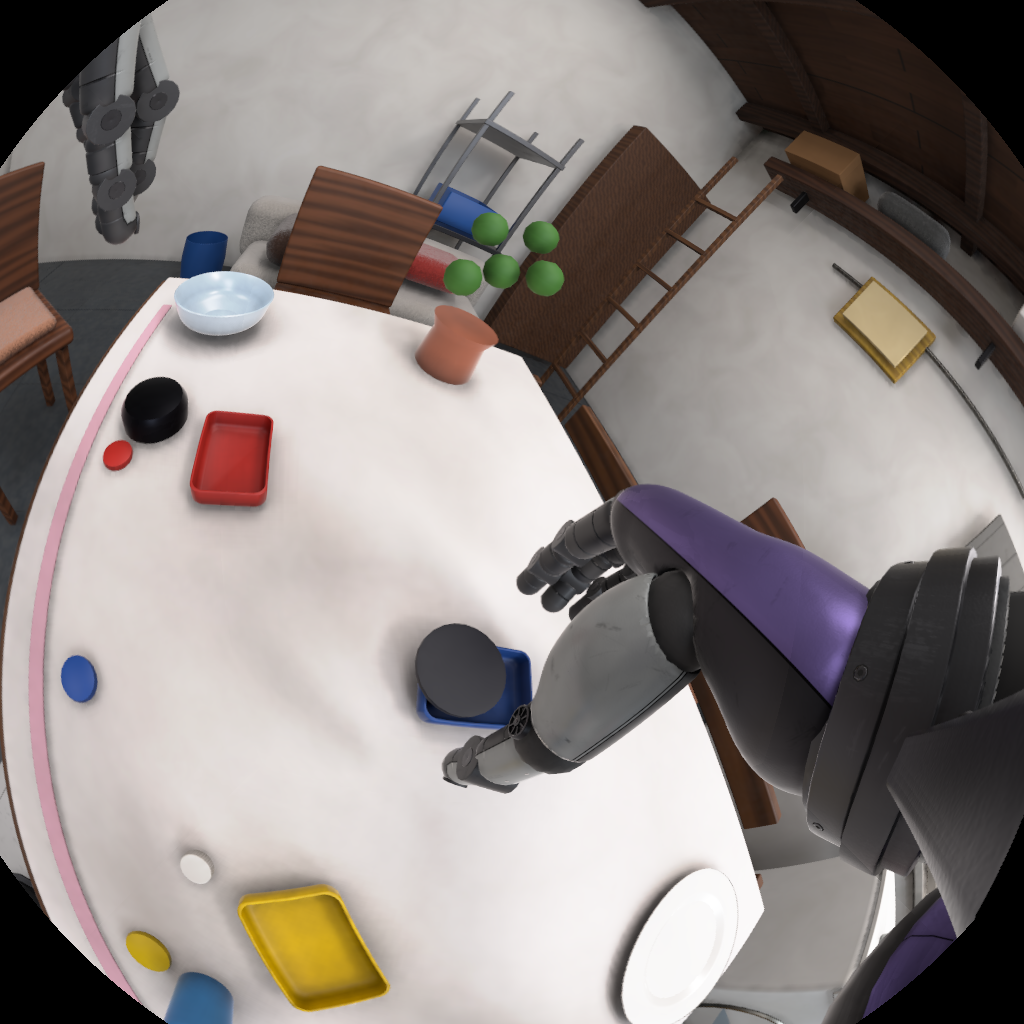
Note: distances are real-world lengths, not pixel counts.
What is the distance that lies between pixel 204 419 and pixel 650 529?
1.466 ft

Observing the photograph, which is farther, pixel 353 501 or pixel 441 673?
pixel 353 501

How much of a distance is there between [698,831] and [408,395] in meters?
0.770

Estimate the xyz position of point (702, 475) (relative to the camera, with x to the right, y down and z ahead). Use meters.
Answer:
(1.272, -0.244, 2.252)

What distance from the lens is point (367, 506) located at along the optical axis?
0.380 metres

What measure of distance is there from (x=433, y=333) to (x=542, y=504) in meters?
0.336

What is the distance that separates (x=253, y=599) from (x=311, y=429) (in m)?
0.220

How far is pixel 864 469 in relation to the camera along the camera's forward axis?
1.393 metres

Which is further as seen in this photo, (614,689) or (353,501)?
(353,501)

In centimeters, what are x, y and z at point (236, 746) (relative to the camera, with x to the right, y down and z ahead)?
(-20.3, 17.3, 18.2)

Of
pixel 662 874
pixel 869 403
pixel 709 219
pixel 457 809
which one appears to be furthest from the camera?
pixel 709 219

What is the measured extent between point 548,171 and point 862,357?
2.313 metres

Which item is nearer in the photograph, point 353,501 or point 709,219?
point 353,501

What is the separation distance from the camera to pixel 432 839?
21.5 centimetres

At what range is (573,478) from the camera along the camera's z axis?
651 mm

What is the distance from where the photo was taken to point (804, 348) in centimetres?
163.6

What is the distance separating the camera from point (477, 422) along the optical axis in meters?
0.587

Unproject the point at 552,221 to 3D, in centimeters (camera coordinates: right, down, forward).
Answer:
(29.5, -211.6, 212.1)

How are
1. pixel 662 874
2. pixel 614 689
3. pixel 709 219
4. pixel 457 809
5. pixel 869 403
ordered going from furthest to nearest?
1. pixel 709 219
2. pixel 869 403
3. pixel 662 874
4. pixel 457 809
5. pixel 614 689

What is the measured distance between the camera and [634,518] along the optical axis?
0.561ft

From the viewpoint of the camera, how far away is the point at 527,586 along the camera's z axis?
32.6cm

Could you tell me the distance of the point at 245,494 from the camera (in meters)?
0.278

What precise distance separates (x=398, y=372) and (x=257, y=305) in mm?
269
